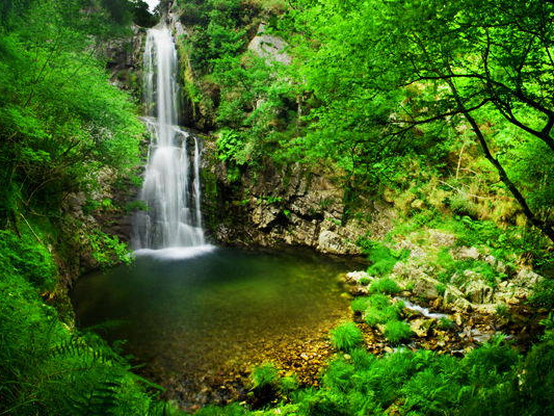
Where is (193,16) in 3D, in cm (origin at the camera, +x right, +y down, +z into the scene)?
(-541, -1292, 2459)

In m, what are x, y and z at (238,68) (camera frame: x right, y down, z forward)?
(-1.89, -7.31, 18.74)

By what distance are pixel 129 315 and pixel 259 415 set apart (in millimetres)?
5373

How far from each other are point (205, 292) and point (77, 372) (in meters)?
8.34

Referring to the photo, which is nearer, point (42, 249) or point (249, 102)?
point (42, 249)

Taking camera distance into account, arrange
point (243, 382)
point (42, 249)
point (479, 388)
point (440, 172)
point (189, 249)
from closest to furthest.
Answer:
1. point (479, 388)
2. point (243, 382)
3. point (42, 249)
4. point (440, 172)
5. point (189, 249)

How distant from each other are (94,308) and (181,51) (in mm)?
19825

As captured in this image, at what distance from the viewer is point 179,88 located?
2372 cm

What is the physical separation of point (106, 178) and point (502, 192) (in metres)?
15.4

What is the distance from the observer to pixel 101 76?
11209mm

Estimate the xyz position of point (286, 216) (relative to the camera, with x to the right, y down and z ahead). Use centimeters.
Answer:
(54, 43, 1702)

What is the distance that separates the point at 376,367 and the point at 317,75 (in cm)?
472

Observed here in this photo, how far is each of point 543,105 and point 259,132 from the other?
589 inches

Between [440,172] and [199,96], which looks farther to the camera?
[199,96]

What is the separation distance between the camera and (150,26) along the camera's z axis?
90.6ft

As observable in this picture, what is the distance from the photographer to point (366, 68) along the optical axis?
3682 mm

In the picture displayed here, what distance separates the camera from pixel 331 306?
9088 mm

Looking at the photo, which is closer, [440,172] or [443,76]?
[443,76]

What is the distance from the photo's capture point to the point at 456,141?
7.96 meters

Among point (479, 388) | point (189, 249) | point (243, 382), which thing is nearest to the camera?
point (479, 388)

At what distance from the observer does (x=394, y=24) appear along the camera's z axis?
10.6 ft

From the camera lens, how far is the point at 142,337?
7.98 metres

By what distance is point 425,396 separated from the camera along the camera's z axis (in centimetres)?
456
